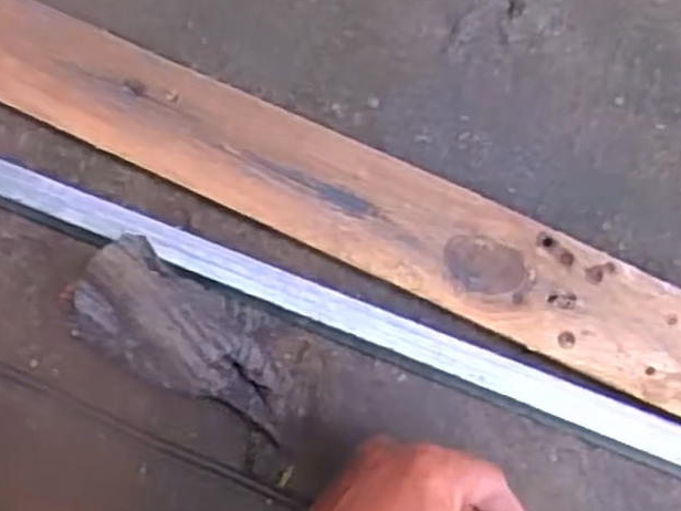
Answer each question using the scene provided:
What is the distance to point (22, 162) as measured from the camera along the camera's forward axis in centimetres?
49.4

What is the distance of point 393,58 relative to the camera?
0.49 m

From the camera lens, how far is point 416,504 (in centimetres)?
35.0

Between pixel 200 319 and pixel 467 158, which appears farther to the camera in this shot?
pixel 467 158

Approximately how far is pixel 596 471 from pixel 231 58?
0.30m

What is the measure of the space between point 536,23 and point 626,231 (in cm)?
12.5

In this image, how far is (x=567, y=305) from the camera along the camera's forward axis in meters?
0.46

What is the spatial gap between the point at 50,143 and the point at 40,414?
156 millimetres

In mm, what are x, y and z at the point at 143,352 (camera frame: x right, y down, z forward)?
(-101, 50, 436)

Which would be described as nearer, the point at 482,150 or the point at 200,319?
the point at 200,319

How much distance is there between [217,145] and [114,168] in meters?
0.07

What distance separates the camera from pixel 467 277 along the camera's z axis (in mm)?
459

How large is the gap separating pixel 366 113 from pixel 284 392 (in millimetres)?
162

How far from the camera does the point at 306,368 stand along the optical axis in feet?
1.54

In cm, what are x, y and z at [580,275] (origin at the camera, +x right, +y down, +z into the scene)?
(12.4, 1.1, 45.6)

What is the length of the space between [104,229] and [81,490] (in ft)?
0.48

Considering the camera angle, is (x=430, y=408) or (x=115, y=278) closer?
(x=115, y=278)

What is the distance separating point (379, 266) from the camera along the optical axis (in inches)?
18.25

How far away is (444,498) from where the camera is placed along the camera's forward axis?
0.36 meters

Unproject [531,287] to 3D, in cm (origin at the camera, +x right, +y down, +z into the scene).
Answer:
(9.9, 1.7, 45.7)

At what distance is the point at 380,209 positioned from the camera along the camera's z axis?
466 millimetres
